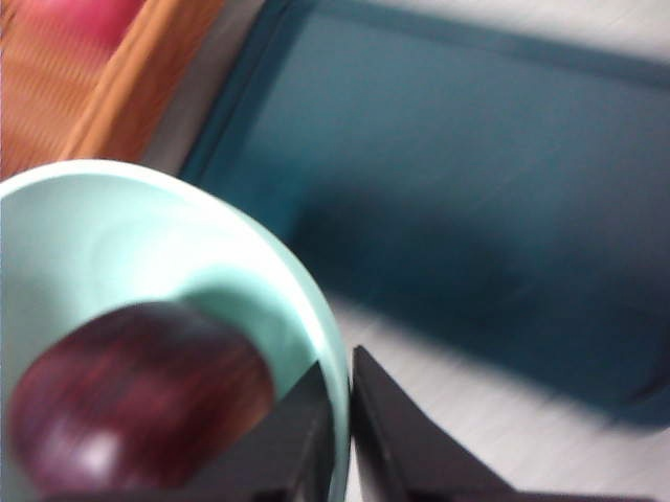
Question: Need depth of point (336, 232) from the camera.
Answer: 24.1 cm

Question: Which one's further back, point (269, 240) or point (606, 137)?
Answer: Point (606, 137)

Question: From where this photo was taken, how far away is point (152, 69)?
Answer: 25.0 cm

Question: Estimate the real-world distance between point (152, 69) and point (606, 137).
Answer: 22.9 cm

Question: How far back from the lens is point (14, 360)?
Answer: 13.8 cm

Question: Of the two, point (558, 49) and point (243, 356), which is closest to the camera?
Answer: Point (243, 356)

